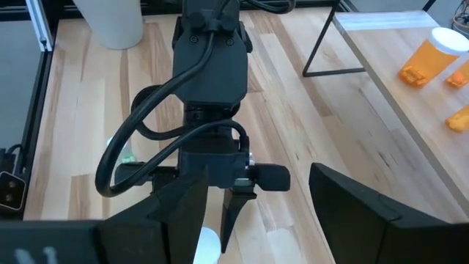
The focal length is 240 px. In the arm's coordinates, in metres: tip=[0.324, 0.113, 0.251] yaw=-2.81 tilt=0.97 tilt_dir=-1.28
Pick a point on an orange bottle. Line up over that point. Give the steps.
Orange bottle: at (445, 46)
Going straight down, the gripper lands at: (235, 257)
Error right in the picture ≈ 0.234 m
Error up in the picture ≈ 0.194 m
Picture right, in the arm's axes = (cos(yaw), sin(yaw)) = (cos(-2.81), sin(-2.81)) = (-0.946, -0.326)
Picture up, in the arm's axes = (-sin(yaw), cos(yaw)) = (0.326, -0.946)
Move = error right * picture right + error up * picture up = 0.234 * (-0.946, -0.326) + 0.194 * (0.326, -0.946) = (-0.158, -0.260) m
New position = tip + move = (0.324, 0.113) + (-0.158, -0.260) = (0.166, -0.147) m
Length of the move = sqrt((-0.158)^2 + (-0.260)^2) = 0.304 m
Lined up before the move (within 0.02 m)? 0.304 >= 0.02, so no
